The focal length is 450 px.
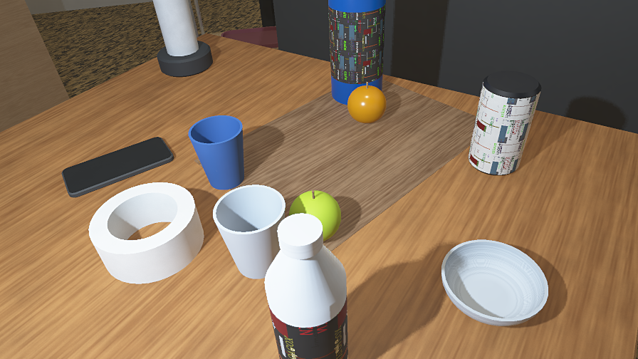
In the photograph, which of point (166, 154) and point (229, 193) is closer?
point (229, 193)

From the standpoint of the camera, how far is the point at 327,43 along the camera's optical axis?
3.923 feet

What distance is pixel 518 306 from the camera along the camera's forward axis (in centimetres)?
42.7

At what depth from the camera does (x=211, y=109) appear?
2.510 ft

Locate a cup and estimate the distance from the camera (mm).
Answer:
(221,154), 550 mm

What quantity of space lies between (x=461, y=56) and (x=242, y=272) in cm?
76.7

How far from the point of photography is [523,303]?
42.7 centimetres

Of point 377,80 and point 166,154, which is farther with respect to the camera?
point 377,80

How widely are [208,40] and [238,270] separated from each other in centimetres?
68.1

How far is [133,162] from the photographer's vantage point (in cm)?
64.2

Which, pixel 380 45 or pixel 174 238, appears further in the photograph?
pixel 380 45

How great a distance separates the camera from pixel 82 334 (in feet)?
1.430

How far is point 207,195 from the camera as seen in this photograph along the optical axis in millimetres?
589

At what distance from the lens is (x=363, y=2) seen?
0.641 metres

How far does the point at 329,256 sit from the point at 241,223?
19.9 centimetres

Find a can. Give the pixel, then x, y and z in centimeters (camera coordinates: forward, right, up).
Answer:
(503, 122), at (53.5, 22.1, 6.9)

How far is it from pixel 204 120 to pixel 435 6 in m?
0.643

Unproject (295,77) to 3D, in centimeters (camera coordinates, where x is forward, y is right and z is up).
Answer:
(84.1, -4.5, 19.2)

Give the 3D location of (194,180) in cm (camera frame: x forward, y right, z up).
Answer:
(61.5, -17.2, -0.1)

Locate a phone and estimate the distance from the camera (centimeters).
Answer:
[116, 167], 63.5 centimeters
